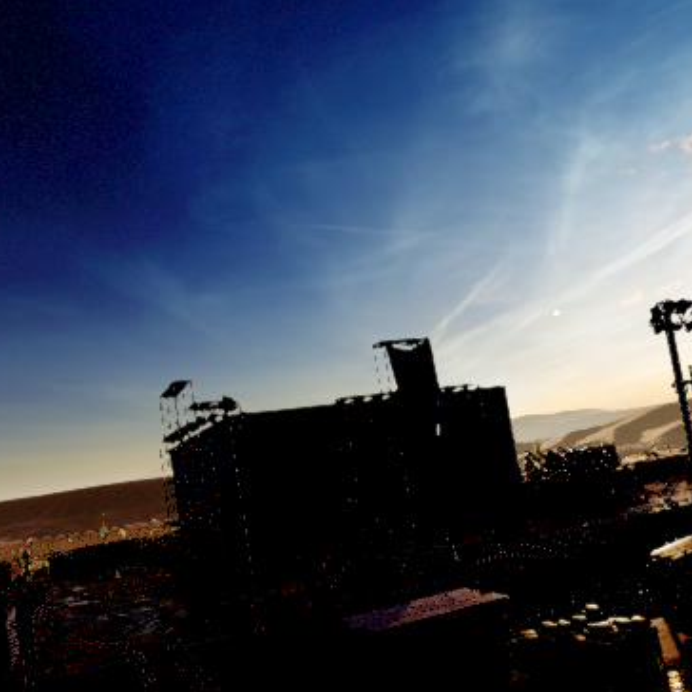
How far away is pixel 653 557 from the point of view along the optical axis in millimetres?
18287

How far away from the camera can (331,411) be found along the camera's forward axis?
45319 mm

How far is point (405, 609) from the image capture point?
15.7m

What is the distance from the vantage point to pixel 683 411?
2334cm
